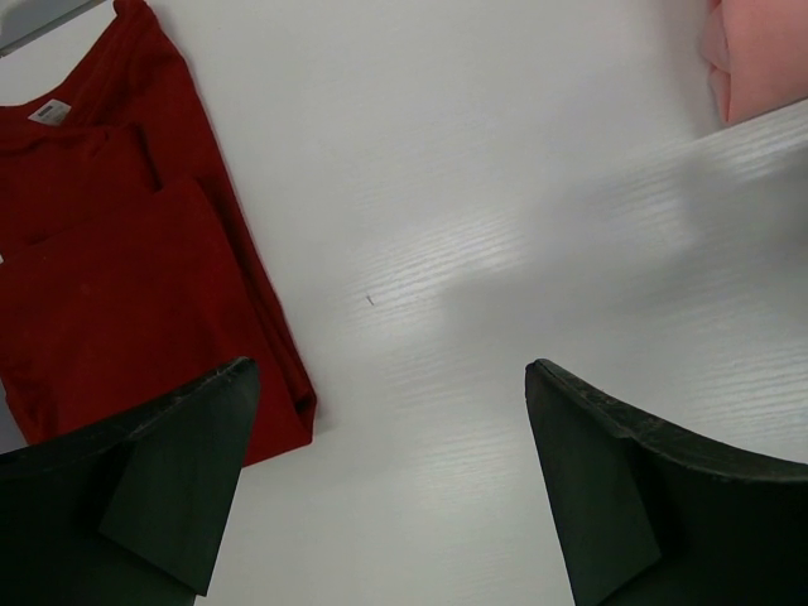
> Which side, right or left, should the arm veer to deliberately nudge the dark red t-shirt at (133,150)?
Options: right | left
left
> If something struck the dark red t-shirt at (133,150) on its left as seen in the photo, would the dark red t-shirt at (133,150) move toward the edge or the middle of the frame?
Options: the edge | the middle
the middle
